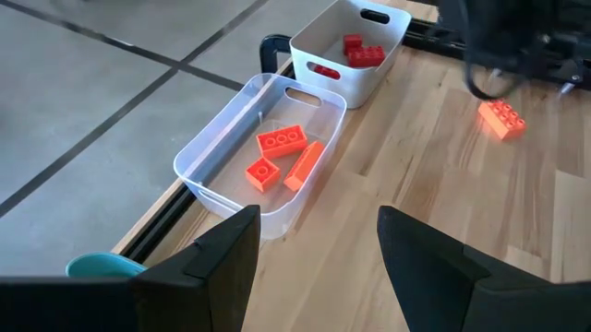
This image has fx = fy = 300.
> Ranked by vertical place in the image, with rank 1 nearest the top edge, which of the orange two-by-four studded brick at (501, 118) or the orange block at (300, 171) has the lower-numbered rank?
The orange two-by-four studded brick.
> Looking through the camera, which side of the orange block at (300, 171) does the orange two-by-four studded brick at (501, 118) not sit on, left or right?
Left.
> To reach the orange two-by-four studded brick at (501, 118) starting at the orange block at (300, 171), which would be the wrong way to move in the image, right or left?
Left.
